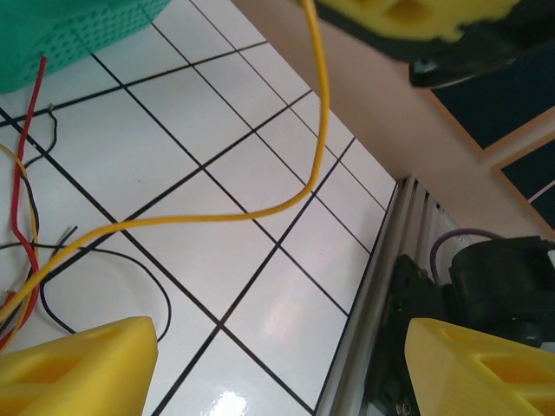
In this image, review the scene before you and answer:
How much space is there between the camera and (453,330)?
82 mm

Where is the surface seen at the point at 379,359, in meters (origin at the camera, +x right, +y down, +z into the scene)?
(0.095, 0.137, 0.314)

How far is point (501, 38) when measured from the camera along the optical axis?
8.1 centimetres

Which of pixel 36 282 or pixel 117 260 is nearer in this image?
pixel 36 282

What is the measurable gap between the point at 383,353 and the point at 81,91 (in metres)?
0.349

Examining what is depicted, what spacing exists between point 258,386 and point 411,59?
228 millimetres

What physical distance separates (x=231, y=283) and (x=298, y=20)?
460mm

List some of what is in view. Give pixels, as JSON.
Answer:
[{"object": "red cable", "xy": [23, 138]}, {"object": "black cable", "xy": [167, 299]}, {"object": "yellow cable", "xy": [323, 104]}]

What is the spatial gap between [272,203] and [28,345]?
0.225 m

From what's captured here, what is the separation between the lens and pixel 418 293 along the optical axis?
39.0cm

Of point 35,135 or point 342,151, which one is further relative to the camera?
point 342,151

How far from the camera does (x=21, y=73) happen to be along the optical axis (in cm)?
22.1

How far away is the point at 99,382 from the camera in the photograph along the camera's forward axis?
0.217ft

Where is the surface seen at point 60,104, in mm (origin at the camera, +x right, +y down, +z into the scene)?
(-164, -80, 258)

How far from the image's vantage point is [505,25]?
7.6 cm

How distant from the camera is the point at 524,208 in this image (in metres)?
0.556

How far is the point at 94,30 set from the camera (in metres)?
0.255

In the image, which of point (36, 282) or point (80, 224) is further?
point (80, 224)
